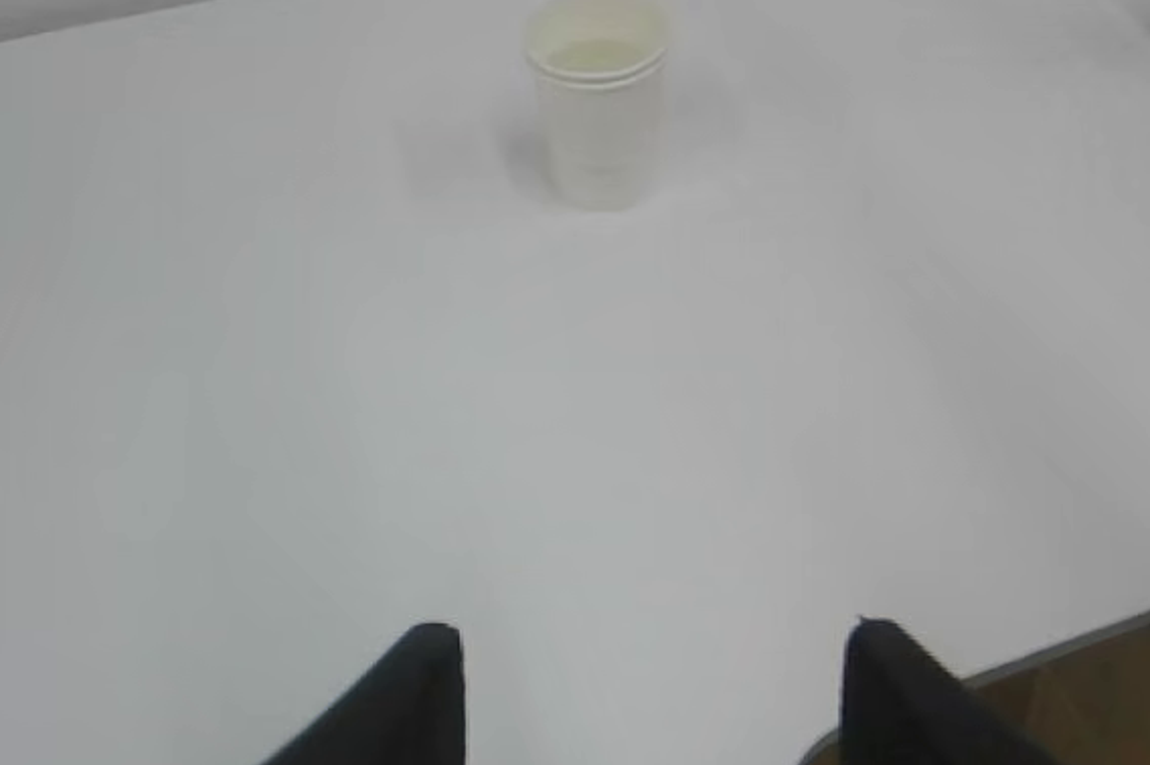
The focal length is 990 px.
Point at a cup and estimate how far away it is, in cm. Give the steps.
Position in the image: (598, 41)
Opposite edges: (538, 93), (661, 104)
Apparent span = √((661 - 538)² + (104 - 93)²) = 123 px
True span ≈ 5.7 cm
Depth = focal length × true span / apparent span = 990 × 5.7 / 123 = 45.9 cm
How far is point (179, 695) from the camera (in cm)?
35.3
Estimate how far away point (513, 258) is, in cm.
48.2
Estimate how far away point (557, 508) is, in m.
0.393
